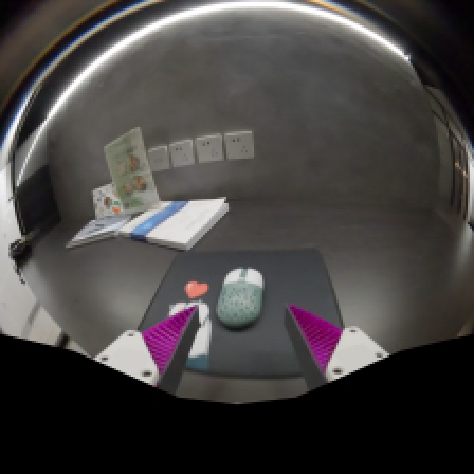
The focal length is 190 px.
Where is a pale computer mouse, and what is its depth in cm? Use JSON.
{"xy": [240, 305], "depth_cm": 22.9}
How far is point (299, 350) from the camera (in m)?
0.103
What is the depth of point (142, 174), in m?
0.564
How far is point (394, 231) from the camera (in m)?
0.381
